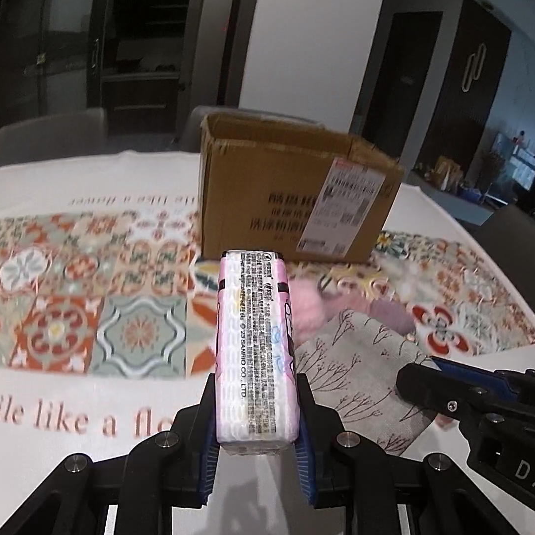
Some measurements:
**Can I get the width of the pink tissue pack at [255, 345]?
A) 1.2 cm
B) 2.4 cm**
B

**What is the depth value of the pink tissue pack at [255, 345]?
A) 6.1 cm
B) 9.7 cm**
B

